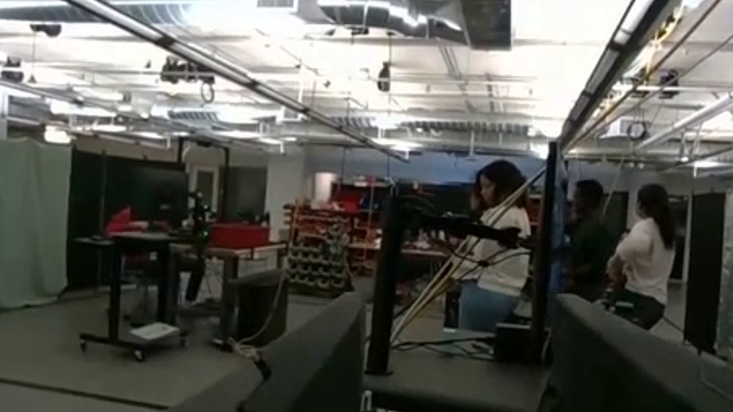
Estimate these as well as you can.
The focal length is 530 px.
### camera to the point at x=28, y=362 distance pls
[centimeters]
Its depth is about 381.4 centimeters.

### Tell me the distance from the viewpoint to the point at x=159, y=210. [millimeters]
About 4525 millimeters.

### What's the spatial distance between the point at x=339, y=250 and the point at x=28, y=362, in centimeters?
Roughly 289.2 centimeters in a straight line.

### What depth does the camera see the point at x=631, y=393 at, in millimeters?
70 millimeters or so.

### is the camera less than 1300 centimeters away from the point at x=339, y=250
yes

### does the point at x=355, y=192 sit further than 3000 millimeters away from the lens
yes

